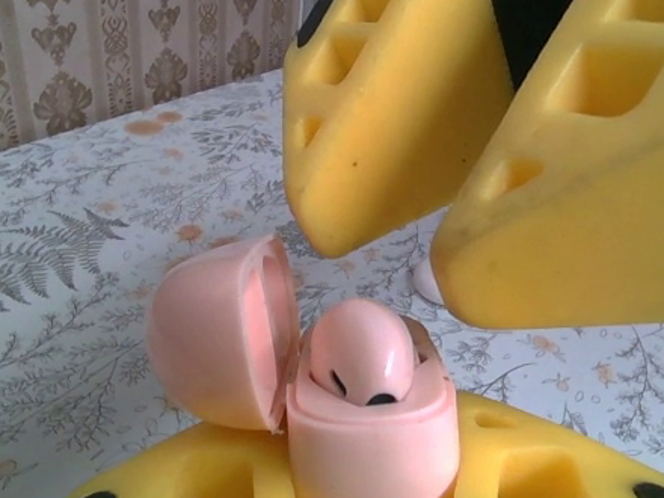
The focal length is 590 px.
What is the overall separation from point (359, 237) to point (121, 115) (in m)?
0.666

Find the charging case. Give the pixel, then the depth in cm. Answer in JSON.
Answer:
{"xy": [365, 448], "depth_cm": 6.2}

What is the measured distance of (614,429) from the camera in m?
0.378

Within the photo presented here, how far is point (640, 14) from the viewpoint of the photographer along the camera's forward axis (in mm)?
69

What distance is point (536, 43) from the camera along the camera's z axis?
117mm

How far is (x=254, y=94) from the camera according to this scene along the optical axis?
0.774 metres

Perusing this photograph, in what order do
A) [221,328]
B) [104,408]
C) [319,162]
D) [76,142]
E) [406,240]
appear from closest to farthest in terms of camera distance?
[221,328] → [319,162] → [104,408] → [406,240] → [76,142]

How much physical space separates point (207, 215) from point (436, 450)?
1.580ft

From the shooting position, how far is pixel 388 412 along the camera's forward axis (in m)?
0.063

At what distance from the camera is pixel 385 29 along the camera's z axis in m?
0.093

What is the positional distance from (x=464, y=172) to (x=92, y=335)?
0.344 m

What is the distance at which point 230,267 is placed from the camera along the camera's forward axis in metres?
0.067

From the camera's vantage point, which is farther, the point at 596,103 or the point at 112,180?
the point at 112,180

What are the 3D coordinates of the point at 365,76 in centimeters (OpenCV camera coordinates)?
(0.5, -2.8, 9.2)

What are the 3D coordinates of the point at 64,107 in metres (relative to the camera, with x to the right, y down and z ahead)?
(-0.285, -0.151, 0.629)

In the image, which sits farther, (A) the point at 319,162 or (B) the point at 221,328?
(A) the point at 319,162

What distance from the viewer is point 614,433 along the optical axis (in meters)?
0.375
